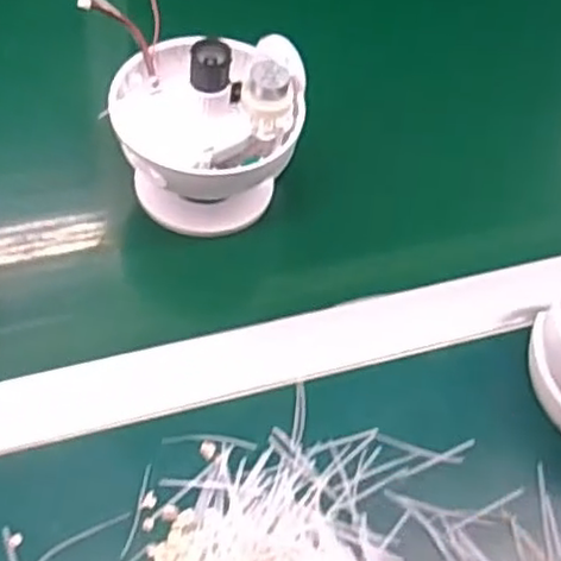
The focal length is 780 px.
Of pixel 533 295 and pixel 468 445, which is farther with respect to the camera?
pixel 533 295

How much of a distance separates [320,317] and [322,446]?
3.22 inches

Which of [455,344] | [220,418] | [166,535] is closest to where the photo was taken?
[166,535]

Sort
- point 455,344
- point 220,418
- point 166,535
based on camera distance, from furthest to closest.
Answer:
1. point 455,344
2. point 220,418
3. point 166,535

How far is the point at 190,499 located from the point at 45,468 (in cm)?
7.6

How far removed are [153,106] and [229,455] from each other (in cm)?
21.4

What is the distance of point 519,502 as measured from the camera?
0.42 m

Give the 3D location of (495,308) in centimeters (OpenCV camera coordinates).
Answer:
(12.8, 1.6, 48.4)

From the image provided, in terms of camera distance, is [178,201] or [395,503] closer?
[395,503]

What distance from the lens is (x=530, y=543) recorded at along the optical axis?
413 mm

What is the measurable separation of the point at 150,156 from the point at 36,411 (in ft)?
0.52

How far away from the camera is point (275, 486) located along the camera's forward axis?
40.8 centimetres

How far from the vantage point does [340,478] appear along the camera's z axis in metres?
0.41

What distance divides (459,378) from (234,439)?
0.443 feet

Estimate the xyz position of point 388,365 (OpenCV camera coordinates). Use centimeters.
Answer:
(6.1, 4.8, 46.1)

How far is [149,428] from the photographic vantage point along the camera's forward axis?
41.6cm

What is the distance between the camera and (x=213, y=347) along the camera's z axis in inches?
17.71

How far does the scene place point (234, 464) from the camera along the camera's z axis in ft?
1.35

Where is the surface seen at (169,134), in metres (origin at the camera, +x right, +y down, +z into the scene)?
(-0.068, -0.088, 0.464)

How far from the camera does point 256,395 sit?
1.449 feet

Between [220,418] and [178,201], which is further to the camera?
[178,201]

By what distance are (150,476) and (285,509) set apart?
7.0 centimetres

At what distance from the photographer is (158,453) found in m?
0.41
